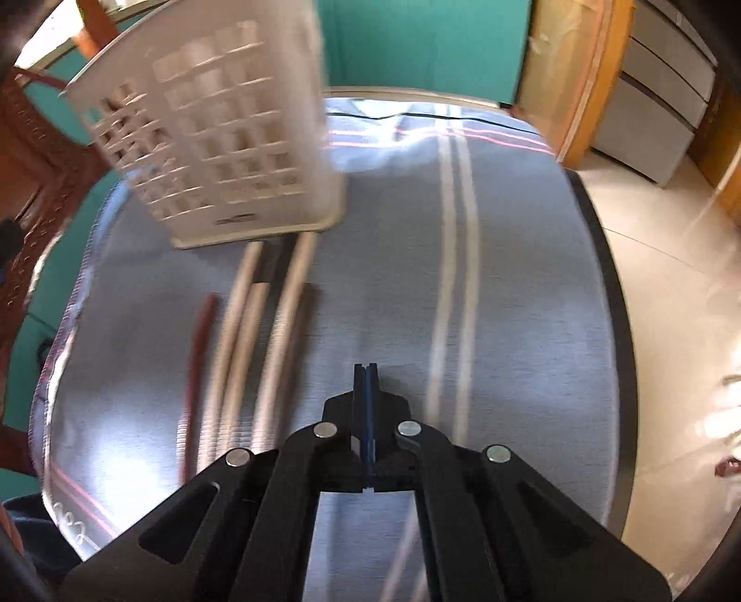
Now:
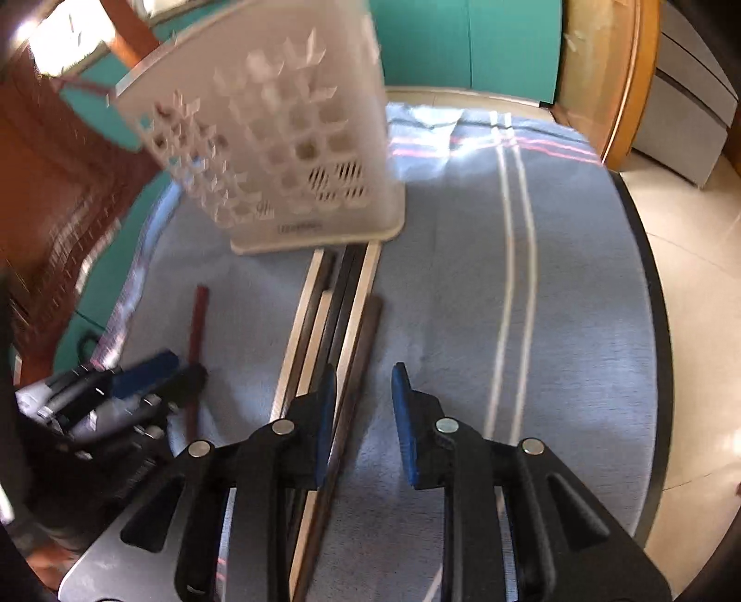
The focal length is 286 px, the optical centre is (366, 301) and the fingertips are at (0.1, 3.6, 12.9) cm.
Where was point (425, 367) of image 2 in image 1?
[361, 353]
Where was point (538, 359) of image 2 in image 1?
[484, 342]
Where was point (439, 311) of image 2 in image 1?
[376, 298]
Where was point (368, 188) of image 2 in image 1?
[302, 178]
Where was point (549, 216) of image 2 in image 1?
[494, 202]
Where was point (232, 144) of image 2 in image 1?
[173, 137]
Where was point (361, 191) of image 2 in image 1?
[295, 181]
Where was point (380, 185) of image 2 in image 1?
[314, 175]
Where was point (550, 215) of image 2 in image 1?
[496, 201]
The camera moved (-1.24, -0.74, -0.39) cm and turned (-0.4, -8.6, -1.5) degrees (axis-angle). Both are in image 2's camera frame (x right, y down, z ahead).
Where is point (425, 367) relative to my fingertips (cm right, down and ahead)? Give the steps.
Match in image 1: (361, 353)
Lens distortion: too large to triangulate
Depth ≈ 13.8 cm
Right of the camera = (x − centre x) × depth / focal length = (425 − 366) × 13.8 / 286 = 2.8 cm
Down from the camera = (y − centre y) × depth / focal length = (367 − 301) × 13.8 / 286 = 3.2 cm
From the fingertips = (right, down, depth) − fingertips = (2.8, 3.2, 13.8) − (0.1, 3.6, 12.9) = (2.7, -0.4, 0.9) cm
Would the fingertips close on that exact spot? maybe
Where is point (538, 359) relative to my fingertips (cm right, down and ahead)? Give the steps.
Match in image 1: (484, 342)
Lens distortion: too large to triangulate
Depth ≈ 12.3 cm
Right of the camera ≈ 8.7 cm
Down from the camera ≈ 2.9 cm
From the fingertips = (right, down, depth) − fingertips = (8.7, 2.9, 12.3) − (0.1, 3.6, 12.9) = (8.6, -0.7, -0.6) cm
Would the fingertips close on that exact spot? no
